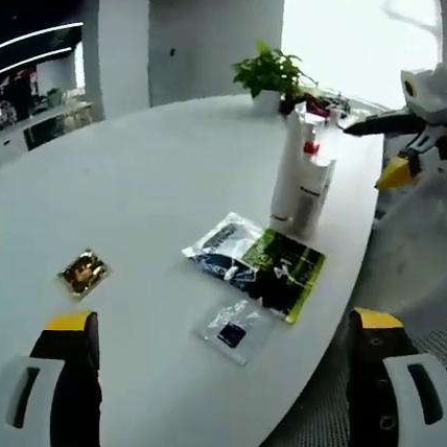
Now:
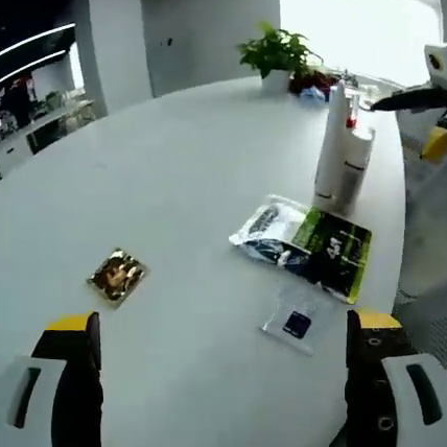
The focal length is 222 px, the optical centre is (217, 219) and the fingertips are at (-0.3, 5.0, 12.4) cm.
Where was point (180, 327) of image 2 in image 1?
[129, 323]
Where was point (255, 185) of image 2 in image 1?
[220, 203]
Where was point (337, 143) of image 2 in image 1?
[292, 169]
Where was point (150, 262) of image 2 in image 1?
[113, 264]
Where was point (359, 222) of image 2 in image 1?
[314, 246]
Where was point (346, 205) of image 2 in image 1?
[302, 228]
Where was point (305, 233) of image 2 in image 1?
[256, 252]
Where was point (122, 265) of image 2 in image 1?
[90, 264]
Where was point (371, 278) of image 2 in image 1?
[316, 299]
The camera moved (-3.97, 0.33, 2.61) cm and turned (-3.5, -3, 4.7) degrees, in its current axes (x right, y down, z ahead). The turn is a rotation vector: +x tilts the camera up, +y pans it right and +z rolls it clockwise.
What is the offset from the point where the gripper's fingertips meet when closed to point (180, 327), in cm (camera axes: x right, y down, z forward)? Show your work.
Match in image 1: (129, 323)
Lens distortion: too large to triangulate
Depth by eye ≈ 19.1 cm
Right of the camera ≈ -3.6 cm
Down from the camera ≈ 10.2 cm
From the fingertips = (right, down, depth) - fingertips = (-3.6, 10.2, 19.1) - (-0.3, 5.0, 12.4) = (-3.3, 5.2, 6.7) cm
Would the fingertips close on that exact spot? no
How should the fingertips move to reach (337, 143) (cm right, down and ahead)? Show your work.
Match in image 1: (292, 169)
Lens distortion: too large to triangulate
Depth by eye ≈ 21.1 cm
Right of the camera ≈ 13.4 cm
Down from the camera ≈ -8.5 cm
From the fingertips = (right, down, depth) - fingertips = (13.4, -8.5, 21.1) - (-0.3, 5.0, 12.4) = (13.7, -13.5, 8.7) cm
Would the fingertips close on that exact spot? no
